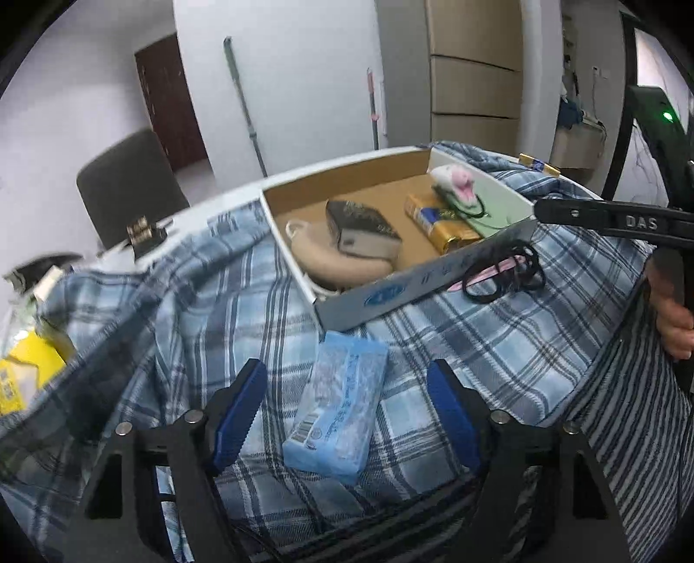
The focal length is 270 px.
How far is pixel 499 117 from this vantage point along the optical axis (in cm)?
86.7

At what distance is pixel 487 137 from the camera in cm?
92.3

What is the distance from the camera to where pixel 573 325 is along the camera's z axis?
16.3 cm

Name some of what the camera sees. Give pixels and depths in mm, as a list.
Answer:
- cardboard box (434, 286): 196 mm
- tissue pack (336, 403): 124 mm
- shirt (195, 312): 209 mm

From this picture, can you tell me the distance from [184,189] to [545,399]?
3525 millimetres

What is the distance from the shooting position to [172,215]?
87.6 cm

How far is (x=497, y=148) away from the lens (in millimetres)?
978

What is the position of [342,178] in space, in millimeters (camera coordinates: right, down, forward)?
(-6, -137, 301)

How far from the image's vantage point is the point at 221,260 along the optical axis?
245 mm

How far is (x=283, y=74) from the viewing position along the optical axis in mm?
919

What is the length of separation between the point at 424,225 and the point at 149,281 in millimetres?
278

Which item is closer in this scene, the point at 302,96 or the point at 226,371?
the point at 226,371

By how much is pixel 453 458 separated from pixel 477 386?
50 millimetres

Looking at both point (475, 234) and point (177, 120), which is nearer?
point (475, 234)

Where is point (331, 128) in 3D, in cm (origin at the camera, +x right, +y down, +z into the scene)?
(-8.1, -85.5, 120.0)

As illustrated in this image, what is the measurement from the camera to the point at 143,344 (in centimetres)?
16.3

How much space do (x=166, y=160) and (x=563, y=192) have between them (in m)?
1.16

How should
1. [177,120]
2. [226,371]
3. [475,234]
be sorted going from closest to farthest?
[226,371] < [475,234] < [177,120]
